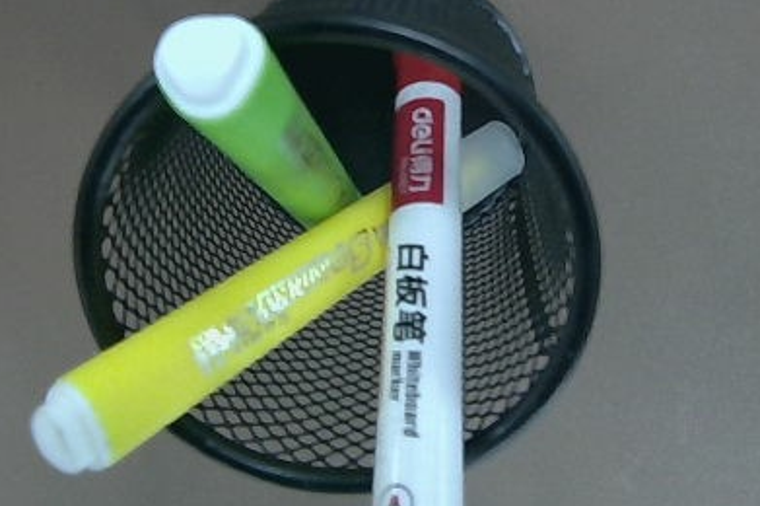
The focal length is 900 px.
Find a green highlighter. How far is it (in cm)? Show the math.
Location: (273, 129)
Endpoints: (212, 145), (296, 92)
Size in pixels = sqrt((296 - 212)^2 + (145 - 92)^2) = 99 px
Physical size: about 1.5 cm
Distance from the camera = focal length * physical size / size in pixels = 900 * 1.5 / 99 = 13.6 cm
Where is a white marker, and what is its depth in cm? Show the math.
Location: (414, 333)
Endpoints: (383, 329), (461, 333)
Size in pixels = sqrt((461 - 383)^2 + (333 - 329)^2) = 78 px
Physical size: about 1.3 cm
Distance from the camera = focal length * physical size / size in pixels = 900 * 1.3 / 78 = 15.0 cm
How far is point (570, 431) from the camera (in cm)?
27.3
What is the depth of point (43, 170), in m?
0.250
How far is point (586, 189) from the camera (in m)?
0.145
